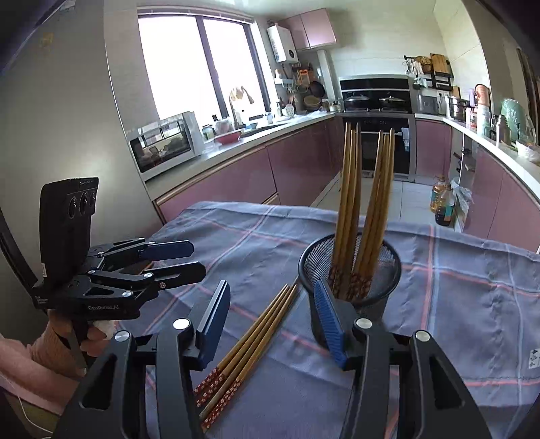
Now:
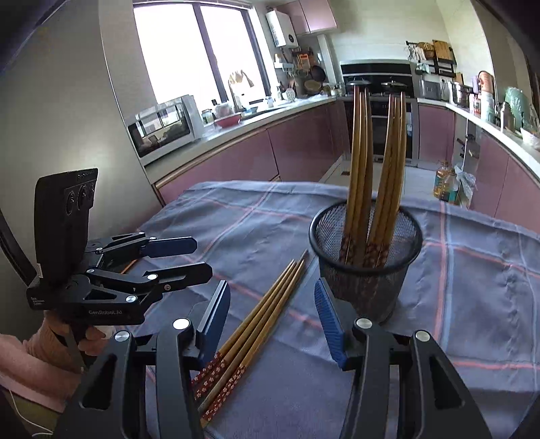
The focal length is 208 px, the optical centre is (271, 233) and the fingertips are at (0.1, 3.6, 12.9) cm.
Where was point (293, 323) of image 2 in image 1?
[285, 342]
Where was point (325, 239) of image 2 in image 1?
[314, 270]
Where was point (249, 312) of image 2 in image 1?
[245, 332]
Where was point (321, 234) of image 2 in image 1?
[311, 264]
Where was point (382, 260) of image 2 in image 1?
[366, 289]
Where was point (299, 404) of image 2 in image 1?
[291, 420]
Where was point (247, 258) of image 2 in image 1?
[244, 280]
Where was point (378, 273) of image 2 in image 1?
[360, 304]
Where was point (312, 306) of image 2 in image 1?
[303, 326]
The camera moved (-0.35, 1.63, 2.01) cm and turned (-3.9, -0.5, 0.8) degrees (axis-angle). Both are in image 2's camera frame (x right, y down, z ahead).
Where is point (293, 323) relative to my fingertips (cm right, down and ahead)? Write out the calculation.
Match in image 1: (285, 342)
Lens distortion: too large to triangulate
Depth by eye ≈ 19.9 cm
Right of the camera ≈ 2.3 cm
Down from the camera ≈ 9.2 cm
From the fingertips = (right, down, depth) − fingertips = (2.3, 9.2, 19.9) − (0.1, 3.6, 12.9) = (2.2, 5.6, 7.0) cm
Would closing now pinch that exact spot? no
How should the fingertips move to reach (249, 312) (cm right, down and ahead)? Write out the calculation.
Match in image 1: (245, 332)
Lens distortion: small
Corrected for the turn = (245, 332) rotated by (3.9, 0.5, -0.8) degrees = (249, 315)
Disparity in y = 315 − 312 = 3 px, too small to triangulate
Depth by eye ≈ 22.1 cm
Right of the camera ≈ -2.4 cm
Down from the camera ≈ 8.9 cm
From the fingertips = (right, down, depth) − fingertips = (-2.4, 8.9, 22.1) − (0.1, 3.6, 12.9) = (-2.5, 5.3, 9.2) cm
Would closing now pinch that exact spot? no
